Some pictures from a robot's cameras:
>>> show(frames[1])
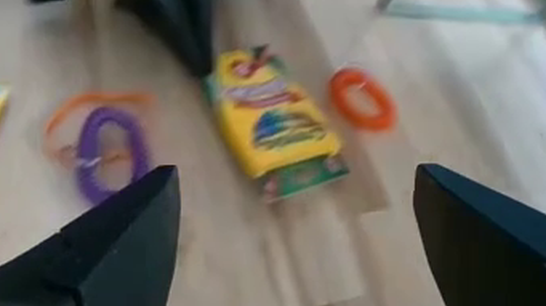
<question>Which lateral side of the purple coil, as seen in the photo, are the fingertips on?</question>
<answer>Right.</answer>
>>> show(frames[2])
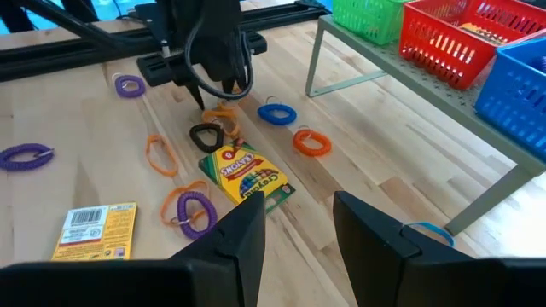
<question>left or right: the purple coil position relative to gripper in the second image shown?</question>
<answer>Left.</answer>
